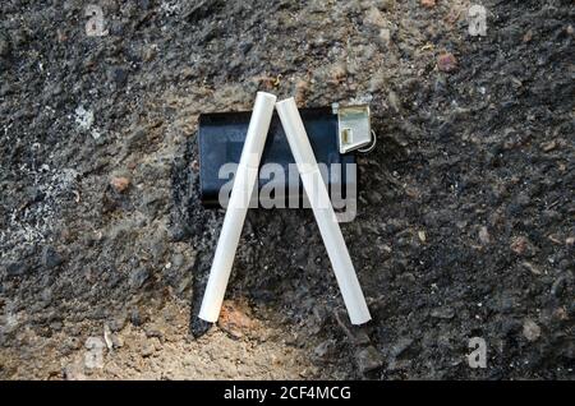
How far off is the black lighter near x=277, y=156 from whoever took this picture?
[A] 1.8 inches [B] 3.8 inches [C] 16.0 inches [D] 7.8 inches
[C]

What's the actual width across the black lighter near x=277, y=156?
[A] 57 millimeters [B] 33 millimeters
[B]

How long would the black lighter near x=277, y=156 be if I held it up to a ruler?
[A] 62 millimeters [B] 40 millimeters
[A]

